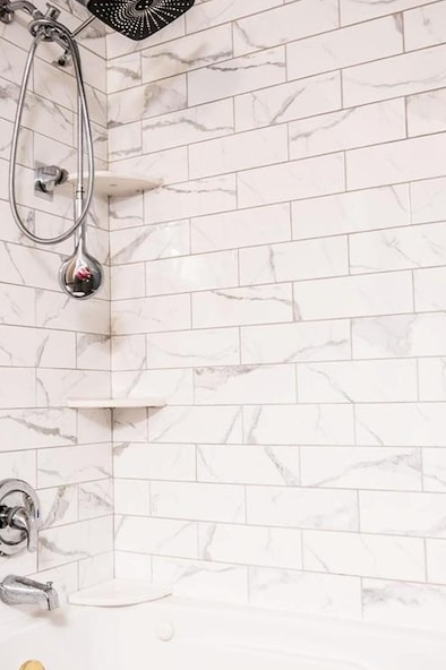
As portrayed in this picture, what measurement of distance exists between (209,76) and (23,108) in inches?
22.1

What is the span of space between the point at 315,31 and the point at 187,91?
428 millimetres

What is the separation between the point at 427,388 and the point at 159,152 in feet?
3.58

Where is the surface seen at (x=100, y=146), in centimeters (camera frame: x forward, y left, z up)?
(235, 39, 60)

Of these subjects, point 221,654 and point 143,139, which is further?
point 143,139

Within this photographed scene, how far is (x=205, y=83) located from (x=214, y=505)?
1242 mm

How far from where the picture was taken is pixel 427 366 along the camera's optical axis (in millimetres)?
1823

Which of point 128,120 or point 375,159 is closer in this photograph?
point 375,159

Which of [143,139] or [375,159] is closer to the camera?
[375,159]

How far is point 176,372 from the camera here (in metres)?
2.20

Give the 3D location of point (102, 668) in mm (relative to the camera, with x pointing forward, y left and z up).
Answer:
(1960, 322, -890)

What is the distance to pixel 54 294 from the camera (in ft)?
6.96

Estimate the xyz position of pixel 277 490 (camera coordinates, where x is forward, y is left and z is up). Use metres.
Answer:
(2.01, -0.15, -0.42)

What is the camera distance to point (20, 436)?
6.50 ft

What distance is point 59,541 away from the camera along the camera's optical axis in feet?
6.84

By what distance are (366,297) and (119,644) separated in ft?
3.75

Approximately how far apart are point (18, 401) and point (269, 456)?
0.70 meters

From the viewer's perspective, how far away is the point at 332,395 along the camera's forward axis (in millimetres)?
1942

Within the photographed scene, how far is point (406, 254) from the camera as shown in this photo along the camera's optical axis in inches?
73.3

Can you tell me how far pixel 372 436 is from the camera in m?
1.88

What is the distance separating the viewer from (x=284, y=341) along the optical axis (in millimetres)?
2023
